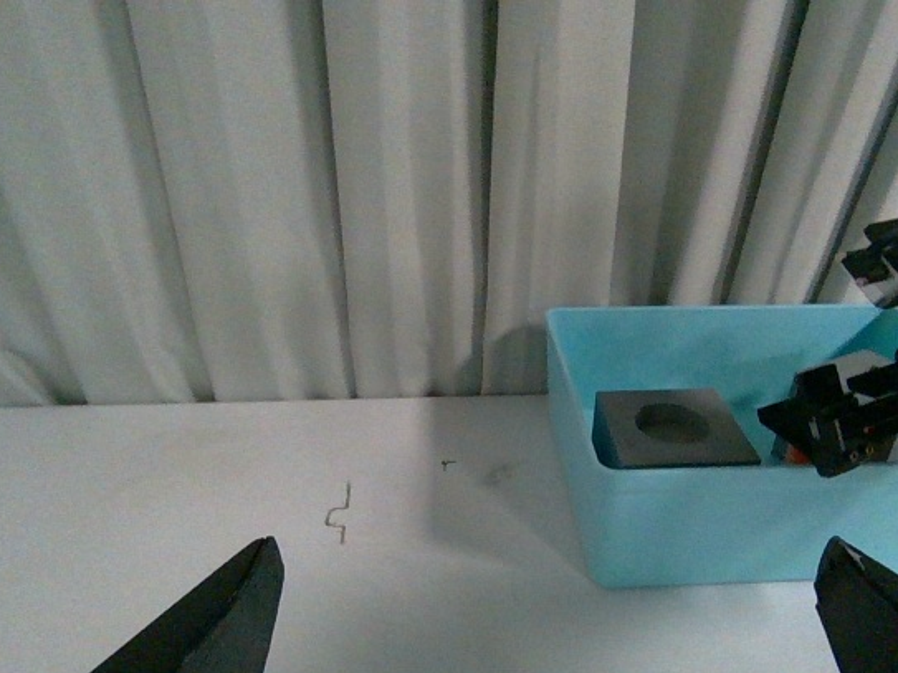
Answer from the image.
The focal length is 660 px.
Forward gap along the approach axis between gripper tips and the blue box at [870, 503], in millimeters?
That'd be 232 mm.

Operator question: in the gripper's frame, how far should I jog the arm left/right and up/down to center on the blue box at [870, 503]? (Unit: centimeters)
It's 22.7 cm to the right and 17.6 cm down.

